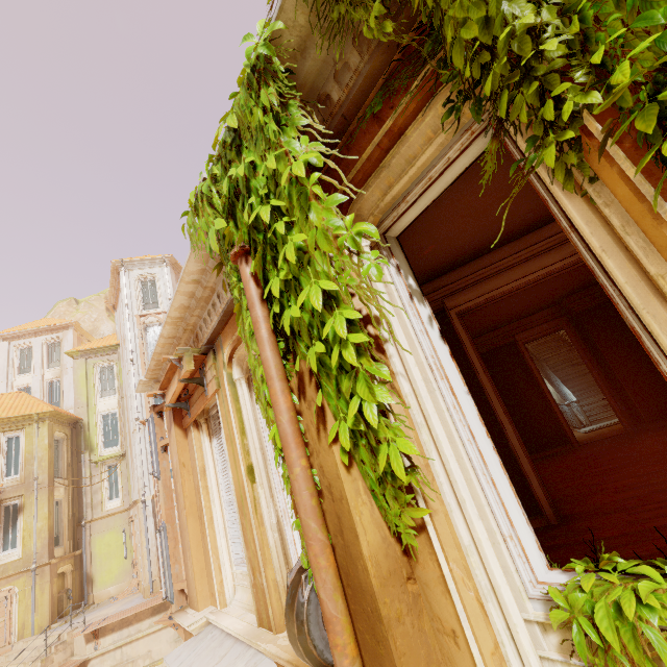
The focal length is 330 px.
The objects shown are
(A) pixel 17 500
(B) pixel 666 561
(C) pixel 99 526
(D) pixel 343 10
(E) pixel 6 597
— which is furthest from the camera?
(C) pixel 99 526

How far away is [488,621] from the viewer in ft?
6.30

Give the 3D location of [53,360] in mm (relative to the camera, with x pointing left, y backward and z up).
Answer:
(25723, -30656, -2443)

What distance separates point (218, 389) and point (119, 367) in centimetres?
2569

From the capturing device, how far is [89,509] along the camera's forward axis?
22.0 m

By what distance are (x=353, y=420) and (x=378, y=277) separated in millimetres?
975

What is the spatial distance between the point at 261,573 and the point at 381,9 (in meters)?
5.43

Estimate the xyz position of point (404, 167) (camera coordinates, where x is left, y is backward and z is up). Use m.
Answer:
(-0.52, -2.42, 1.21)

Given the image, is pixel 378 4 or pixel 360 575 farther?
pixel 360 575

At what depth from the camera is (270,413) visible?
2.69m

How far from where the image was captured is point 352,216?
7.11 feet

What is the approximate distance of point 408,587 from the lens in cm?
217

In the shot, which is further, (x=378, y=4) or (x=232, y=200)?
(x=232, y=200)

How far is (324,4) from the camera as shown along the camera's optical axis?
88.6 inches

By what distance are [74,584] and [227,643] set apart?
23.2 meters

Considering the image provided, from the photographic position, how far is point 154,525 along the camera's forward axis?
59.6 ft

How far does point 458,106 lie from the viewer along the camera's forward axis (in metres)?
1.89

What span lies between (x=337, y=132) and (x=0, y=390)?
128ft

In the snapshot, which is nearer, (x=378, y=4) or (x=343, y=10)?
(x=378, y=4)

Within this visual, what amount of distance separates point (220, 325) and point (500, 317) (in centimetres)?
782

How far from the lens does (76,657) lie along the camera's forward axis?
14.3 metres

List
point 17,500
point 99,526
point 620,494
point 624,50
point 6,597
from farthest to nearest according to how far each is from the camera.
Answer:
1. point 99,526
2. point 17,500
3. point 6,597
4. point 620,494
5. point 624,50

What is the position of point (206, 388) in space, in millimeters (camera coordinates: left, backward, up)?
(2094, -5516, -905)
